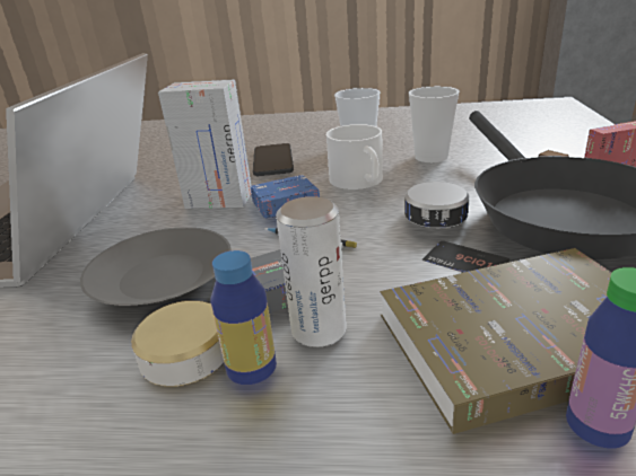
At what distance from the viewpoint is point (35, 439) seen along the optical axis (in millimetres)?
390

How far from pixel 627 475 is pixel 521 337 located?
116 mm

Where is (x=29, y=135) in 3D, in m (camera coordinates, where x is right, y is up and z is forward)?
(-0.306, 0.109, 0.521)

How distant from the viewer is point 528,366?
1.234 feet

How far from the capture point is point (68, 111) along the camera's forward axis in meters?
0.59

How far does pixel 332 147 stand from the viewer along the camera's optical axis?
0.76 meters

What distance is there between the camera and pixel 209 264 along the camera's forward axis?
1.932 ft

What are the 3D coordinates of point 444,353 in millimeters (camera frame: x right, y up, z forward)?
(102, -94, 395)

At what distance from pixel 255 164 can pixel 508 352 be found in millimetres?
606

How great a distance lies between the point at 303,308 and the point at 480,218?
33.3cm

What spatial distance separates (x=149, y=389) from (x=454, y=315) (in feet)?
0.90

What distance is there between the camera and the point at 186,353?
413 mm

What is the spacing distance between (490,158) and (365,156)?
0.25 meters

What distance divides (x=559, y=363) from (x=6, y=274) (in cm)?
60.9

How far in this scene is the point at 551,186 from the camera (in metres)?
0.71

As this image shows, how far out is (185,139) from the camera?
2.297ft

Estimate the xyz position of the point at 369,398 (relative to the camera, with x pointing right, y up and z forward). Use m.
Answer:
(0.042, -0.131, 0.398)

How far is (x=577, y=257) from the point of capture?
50.1 cm
